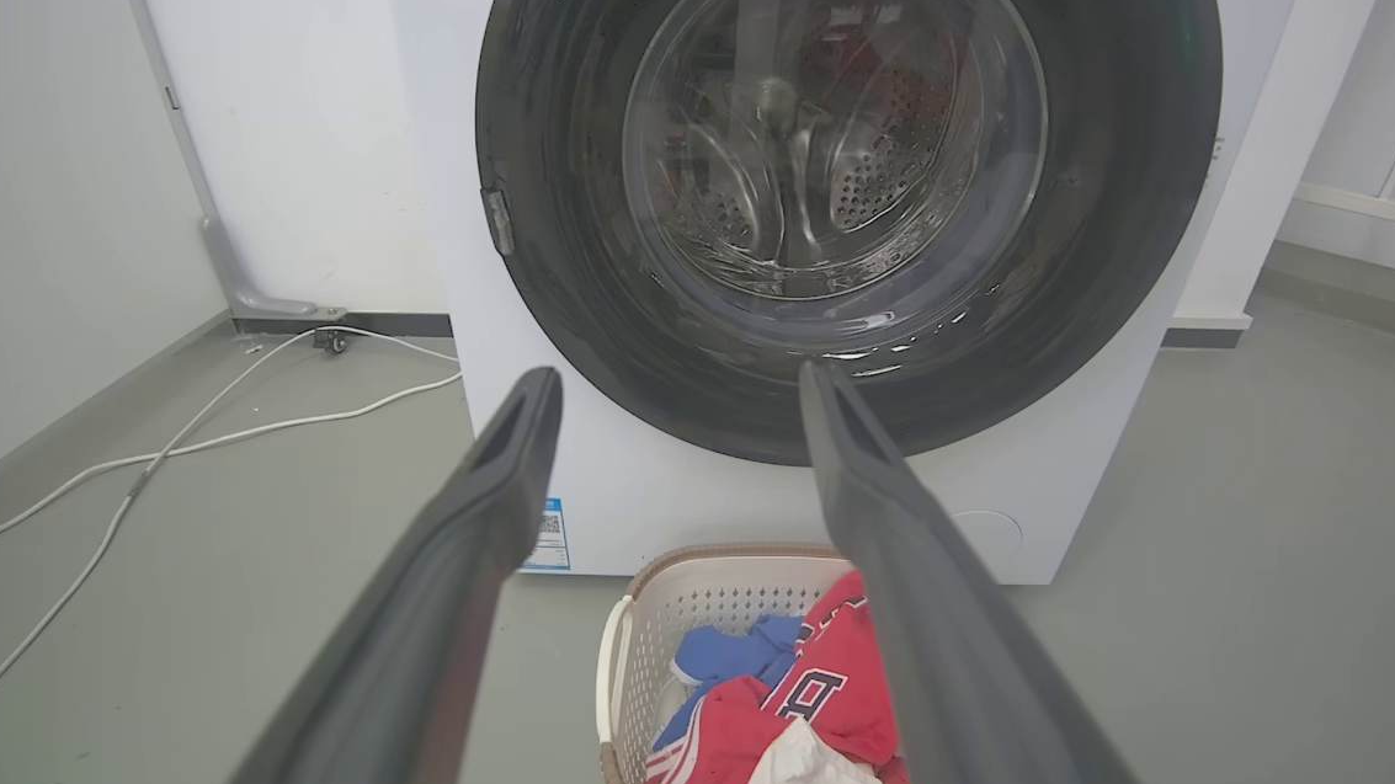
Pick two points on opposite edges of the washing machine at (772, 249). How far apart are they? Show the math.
Actual size ~ 59.6 cm
Opposite edges: (438, 249), (1196, 249)
Apparent size = 1196 - 438 = 758 px
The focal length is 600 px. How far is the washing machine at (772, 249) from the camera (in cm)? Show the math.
Distance from the camera = focal length * actual size / apparent size = 600 * 59.6 / 758 = 47.2 cm
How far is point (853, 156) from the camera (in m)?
0.478
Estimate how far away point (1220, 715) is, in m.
0.559
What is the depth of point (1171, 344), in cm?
116.2
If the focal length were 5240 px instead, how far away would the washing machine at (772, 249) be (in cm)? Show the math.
Distance from the camera = focal length * actual size / apparent size = 5240 * 59.6 / 758 = 412.0 cm
